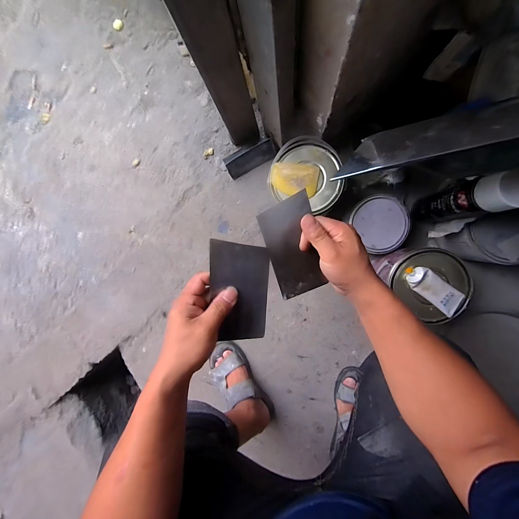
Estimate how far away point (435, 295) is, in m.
0.463
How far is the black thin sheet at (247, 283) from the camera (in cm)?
31.4
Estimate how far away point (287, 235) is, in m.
0.334
